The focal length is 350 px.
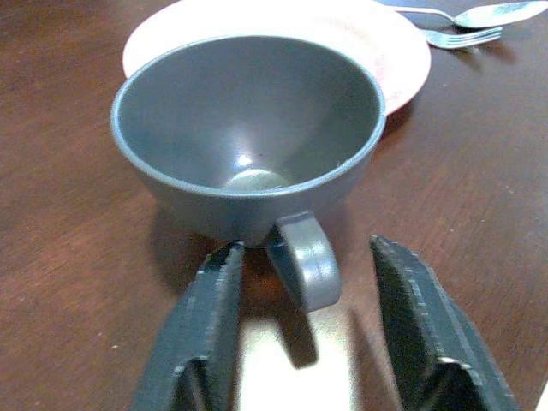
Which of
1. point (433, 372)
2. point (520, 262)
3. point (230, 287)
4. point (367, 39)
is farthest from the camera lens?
point (367, 39)

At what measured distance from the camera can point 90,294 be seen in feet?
0.500

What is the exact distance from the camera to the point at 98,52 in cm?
28.9

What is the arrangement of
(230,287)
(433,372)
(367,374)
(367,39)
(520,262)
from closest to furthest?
(433,372) < (230,287) < (367,374) < (520,262) < (367,39)

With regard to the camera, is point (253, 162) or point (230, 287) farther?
point (253, 162)

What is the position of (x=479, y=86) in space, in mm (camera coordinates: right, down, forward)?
(153, -89, 260)

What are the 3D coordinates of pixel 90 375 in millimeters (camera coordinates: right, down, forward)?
(-72, 66, 131)

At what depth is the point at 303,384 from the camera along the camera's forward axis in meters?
0.130

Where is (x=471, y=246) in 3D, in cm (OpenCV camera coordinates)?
(9.6, 2.1, 17.0)

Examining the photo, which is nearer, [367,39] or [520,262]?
[520,262]

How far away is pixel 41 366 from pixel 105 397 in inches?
1.21

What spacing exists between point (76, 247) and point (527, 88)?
0.319 m

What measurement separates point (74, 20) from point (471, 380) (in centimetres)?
40.5

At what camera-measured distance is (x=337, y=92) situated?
147 millimetres

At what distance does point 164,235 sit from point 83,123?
11.5 centimetres

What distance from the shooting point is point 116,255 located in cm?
16.5

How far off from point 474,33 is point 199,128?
0.281 metres

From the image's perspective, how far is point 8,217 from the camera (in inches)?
7.03

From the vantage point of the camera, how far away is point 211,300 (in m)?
0.076

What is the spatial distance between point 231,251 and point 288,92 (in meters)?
0.091

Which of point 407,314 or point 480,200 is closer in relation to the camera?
point 407,314

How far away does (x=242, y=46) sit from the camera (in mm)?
151

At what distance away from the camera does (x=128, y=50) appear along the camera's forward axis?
9.82 inches
